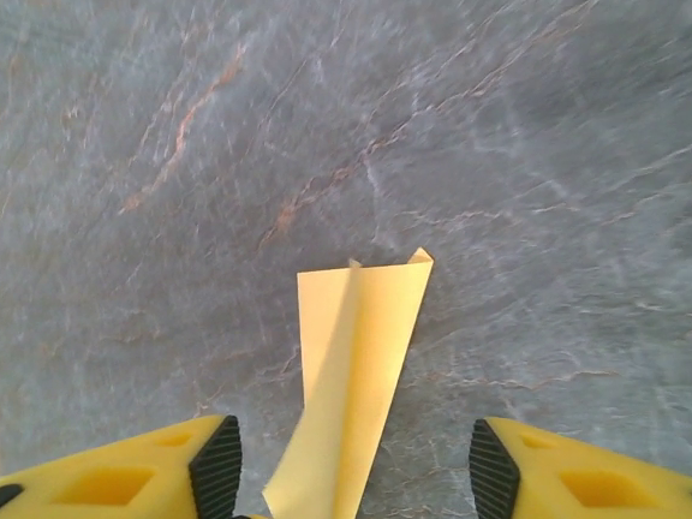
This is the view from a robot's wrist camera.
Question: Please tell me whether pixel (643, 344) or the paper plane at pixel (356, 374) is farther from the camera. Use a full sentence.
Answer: Between pixel (643, 344) and the paper plane at pixel (356, 374), the more distant from the lens is the paper plane at pixel (356, 374).

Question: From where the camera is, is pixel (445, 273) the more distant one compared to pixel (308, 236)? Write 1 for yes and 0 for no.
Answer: 0

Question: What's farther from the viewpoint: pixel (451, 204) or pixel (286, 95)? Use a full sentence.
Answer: Of pixel (451, 204) and pixel (286, 95), the one with the larger depth is pixel (286, 95).

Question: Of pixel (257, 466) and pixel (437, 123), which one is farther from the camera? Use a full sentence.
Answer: Depth comparison of pixel (437, 123) and pixel (257, 466): the farther is pixel (257, 466).

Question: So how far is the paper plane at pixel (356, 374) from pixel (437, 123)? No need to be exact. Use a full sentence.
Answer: The distance of the paper plane at pixel (356, 374) from pixel (437, 123) is about 124 millimeters.

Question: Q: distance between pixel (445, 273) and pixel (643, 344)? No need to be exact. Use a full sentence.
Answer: Between pixel (445, 273) and pixel (643, 344), the distance is 78 millimeters.

